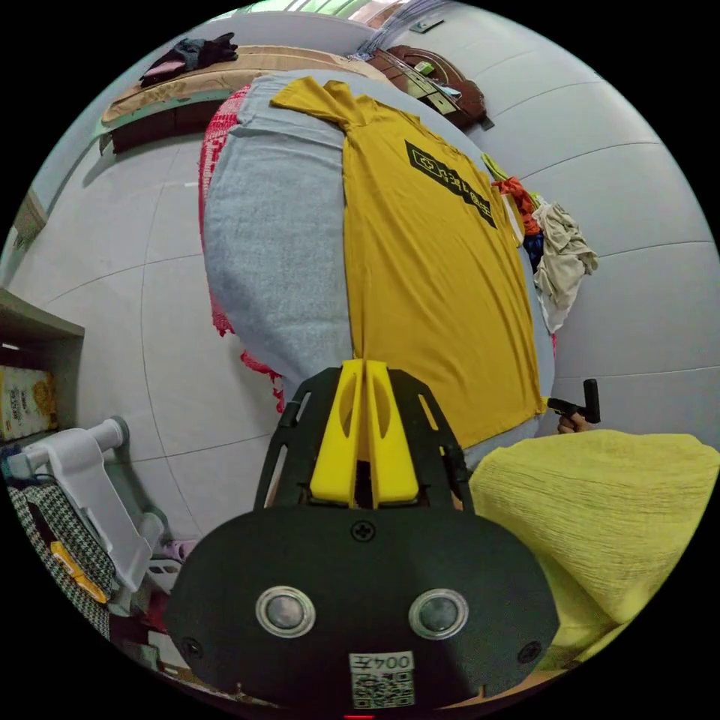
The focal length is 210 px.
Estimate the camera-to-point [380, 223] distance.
223 millimetres
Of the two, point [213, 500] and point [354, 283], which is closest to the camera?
point [354, 283]
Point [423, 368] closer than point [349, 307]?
no
